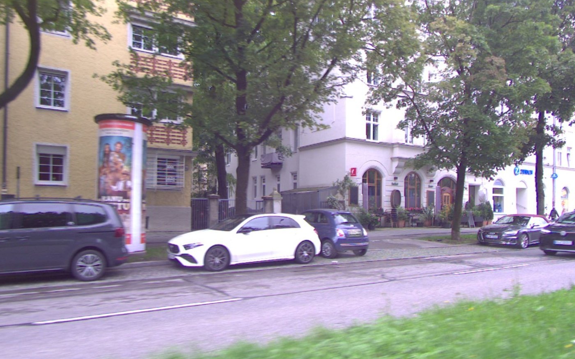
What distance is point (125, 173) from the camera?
11.2m

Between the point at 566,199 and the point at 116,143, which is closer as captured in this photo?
the point at 116,143

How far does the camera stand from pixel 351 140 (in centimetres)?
2598

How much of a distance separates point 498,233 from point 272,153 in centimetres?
1888

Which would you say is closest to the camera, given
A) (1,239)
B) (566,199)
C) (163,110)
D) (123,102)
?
(1,239)

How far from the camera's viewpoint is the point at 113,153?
11.1 m

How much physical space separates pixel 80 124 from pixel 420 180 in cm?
2237

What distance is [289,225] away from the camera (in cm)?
1143

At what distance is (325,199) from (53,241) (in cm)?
1829

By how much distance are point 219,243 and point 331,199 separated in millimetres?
15224

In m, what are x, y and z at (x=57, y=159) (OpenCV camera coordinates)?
(-9.93, -0.83, 17.11)

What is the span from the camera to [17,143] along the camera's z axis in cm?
1585

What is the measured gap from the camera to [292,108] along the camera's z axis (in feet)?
41.9

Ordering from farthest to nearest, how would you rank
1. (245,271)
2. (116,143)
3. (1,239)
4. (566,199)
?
(566,199)
(116,143)
(245,271)
(1,239)

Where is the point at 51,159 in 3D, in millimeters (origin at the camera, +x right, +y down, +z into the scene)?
(-10105, -843, 16916)

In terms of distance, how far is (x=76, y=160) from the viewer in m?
17.0

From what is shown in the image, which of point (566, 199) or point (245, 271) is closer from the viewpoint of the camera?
point (245, 271)

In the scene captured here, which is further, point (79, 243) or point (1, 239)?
point (79, 243)

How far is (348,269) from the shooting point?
976 cm

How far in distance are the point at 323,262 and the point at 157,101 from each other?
7302 mm

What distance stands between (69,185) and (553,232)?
737 inches

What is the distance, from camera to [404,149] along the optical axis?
28.0 m

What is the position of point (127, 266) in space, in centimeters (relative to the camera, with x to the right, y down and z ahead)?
(-393, 205, 970)
